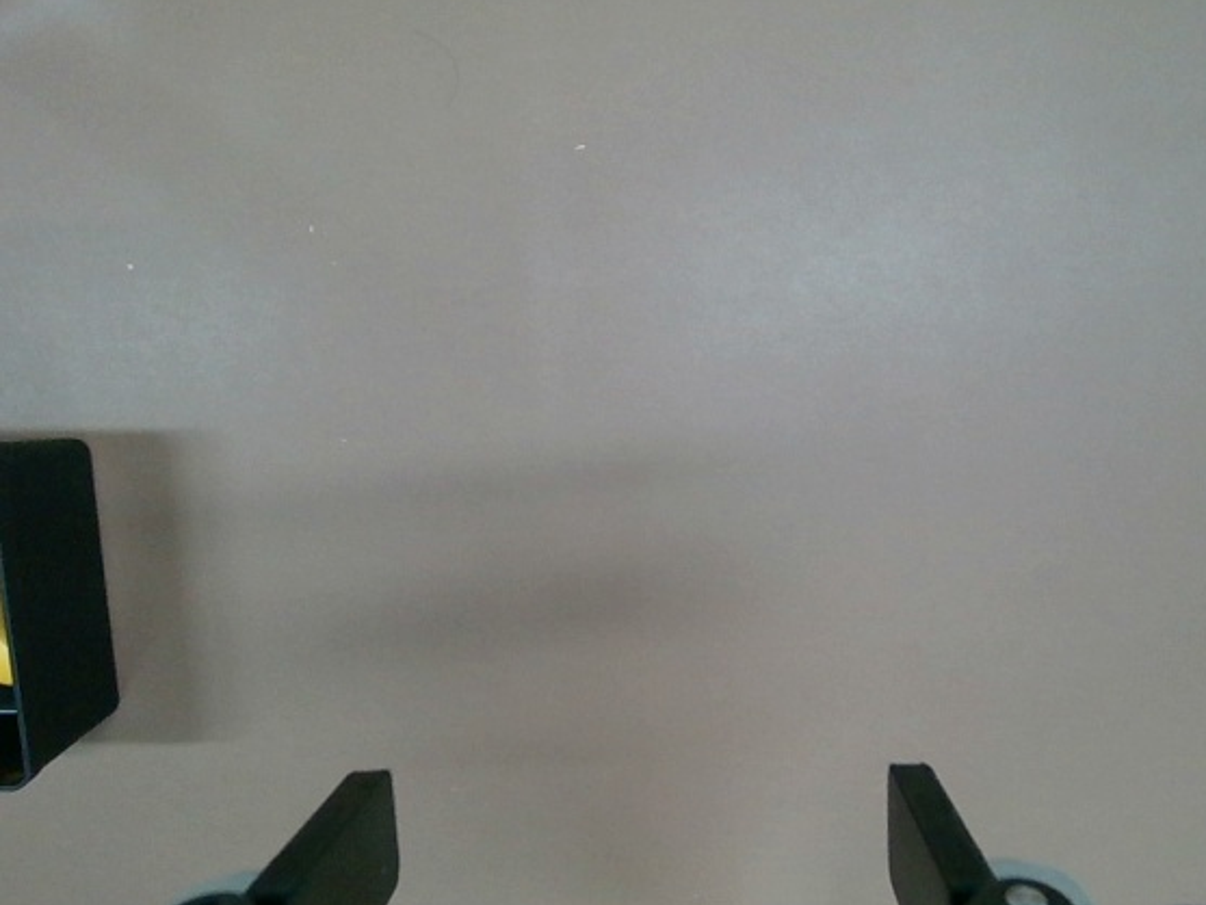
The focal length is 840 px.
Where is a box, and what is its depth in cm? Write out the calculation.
Location: (46, 602)
Endpoints: (60, 438), (60, 754)
Size in pixels = 754 - 438 = 316 px
Real size ≈ 22.8 cm
Depth = focal length · real size / size in pixels = 840 · 22.8 / 316 = 60.6 cm
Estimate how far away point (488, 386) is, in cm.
62.7
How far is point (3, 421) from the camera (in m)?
0.639
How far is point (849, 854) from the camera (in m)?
0.679
